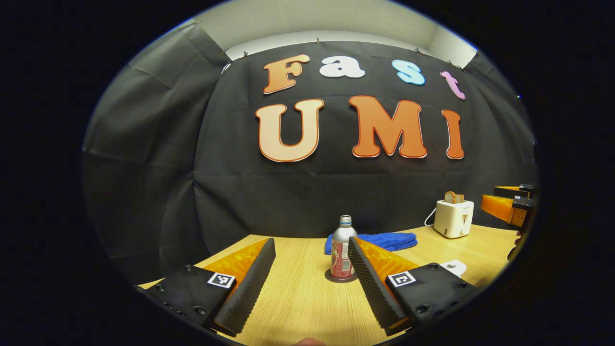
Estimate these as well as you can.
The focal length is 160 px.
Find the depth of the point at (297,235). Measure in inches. About 21.8 in.
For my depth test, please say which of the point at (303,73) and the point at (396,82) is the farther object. The point at (303,73) is more distant.
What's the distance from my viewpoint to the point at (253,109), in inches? About 23.0 in from the camera.
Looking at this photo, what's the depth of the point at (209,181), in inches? 21.7 in from the camera.
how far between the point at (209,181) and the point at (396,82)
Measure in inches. I'd say 37.0 in.
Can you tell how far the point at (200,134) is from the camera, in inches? 22.5 in from the camera.
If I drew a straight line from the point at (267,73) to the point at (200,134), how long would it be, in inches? approx 18.6 in
